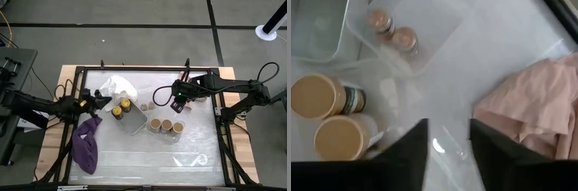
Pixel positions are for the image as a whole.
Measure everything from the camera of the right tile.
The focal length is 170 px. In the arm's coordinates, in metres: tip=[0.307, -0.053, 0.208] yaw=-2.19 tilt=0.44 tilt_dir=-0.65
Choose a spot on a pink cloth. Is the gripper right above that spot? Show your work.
Pink cloth: at (543, 106)
Where the gripper would land: (439, 114)
Gap right in the picture ≈ 0.159 m
Gap up in the picture ≈ 0.014 m
Picture right, in the arm's axes = (cos(yaw), sin(yaw)) = (cos(-2.19), sin(-2.19)) = (-0.580, -0.814)
Picture up, in the arm's axes = (-sin(yaw), cos(yaw)) = (0.814, -0.580)
Move = gap right × picture right + gap up × picture up = 0.159 × (-0.580, -0.814) + 0.014 × (0.814, -0.580) = (-0.081, -0.138) m
New position = tip + move = (0.307, -0.053) + (-0.081, -0.138) = (0.226, -0.191) m
Length of the move = √((-0.081)² + (-0.138)²) = 0.160 m
Lined up (within 0.02 m)? 0.160 ≥ 0.02, so no
